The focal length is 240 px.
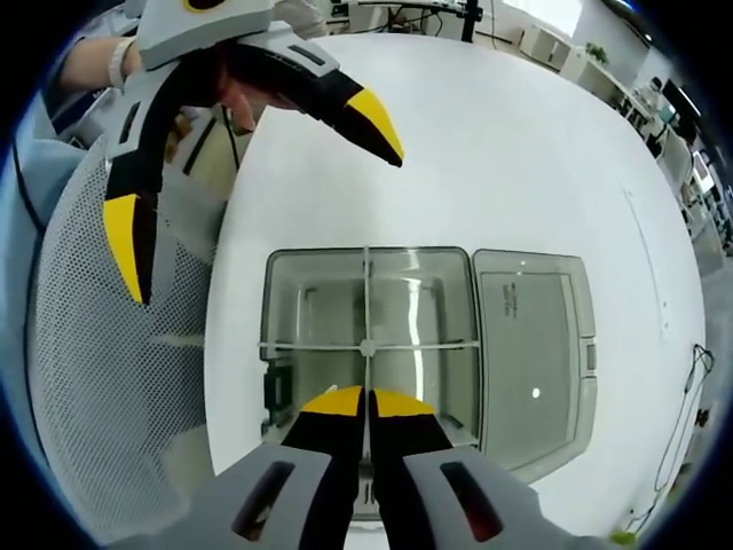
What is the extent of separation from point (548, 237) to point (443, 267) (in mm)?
134

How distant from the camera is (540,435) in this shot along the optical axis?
11.0cm

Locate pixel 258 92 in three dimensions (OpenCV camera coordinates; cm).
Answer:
(-7.4, -12.8, 11.5)

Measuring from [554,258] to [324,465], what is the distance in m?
0.188

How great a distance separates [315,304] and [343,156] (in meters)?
0.143

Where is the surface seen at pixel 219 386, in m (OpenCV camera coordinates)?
(-0.117, 0.084, 0.153)

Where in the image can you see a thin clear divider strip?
(368, 291)

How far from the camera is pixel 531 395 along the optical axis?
0.120 meters

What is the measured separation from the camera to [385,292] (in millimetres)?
169

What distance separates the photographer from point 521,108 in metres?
0.246

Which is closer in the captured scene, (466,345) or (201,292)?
(466,345)

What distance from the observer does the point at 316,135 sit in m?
0.223

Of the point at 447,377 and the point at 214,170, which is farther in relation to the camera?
the point at 214,170

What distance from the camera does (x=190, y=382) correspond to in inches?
7.06

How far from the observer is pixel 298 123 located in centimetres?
23.2

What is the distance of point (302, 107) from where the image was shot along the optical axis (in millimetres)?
110

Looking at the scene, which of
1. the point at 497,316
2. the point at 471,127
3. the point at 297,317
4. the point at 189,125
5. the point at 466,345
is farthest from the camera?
the point at 189,125
